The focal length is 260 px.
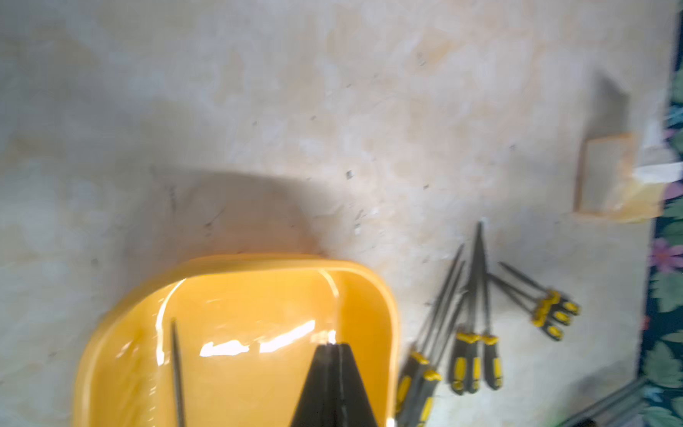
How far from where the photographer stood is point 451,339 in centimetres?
29.1

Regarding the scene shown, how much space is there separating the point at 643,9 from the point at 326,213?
2.042ft

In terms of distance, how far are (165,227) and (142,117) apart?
0.219ft

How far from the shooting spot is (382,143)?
23.3 centimetres

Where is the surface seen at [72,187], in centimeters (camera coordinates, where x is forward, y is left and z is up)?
(15.0, 15.8, 1.5)

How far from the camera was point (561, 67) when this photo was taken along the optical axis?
0.335 m

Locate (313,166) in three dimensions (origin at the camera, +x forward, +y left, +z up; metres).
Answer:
(0.208, 0.023, 0.035)

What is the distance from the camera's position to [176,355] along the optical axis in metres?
0.178

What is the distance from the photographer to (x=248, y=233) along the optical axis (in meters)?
0.192

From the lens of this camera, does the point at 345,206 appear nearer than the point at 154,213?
No

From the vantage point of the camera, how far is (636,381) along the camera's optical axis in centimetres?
52.1

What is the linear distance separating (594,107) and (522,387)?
1.278 feet

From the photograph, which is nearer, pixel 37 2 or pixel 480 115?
pixel 37 2

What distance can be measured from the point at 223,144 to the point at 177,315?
11.4cm

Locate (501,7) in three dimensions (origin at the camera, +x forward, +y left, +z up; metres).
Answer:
(0.281, -0.177, 0.213)

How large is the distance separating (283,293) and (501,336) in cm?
29.3

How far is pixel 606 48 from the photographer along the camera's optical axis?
1.236 feet

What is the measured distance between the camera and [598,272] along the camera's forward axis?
423 mm

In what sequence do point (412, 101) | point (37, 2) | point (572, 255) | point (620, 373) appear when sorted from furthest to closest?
point (620, 373), point (572, 255), point (412, 101), point (37, 2)

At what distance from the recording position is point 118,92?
6.11 inches

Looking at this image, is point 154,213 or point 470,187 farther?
point 470,187

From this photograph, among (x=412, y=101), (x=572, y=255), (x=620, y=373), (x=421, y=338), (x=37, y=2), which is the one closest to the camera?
(x=37, y=2)

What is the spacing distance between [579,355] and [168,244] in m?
0.592
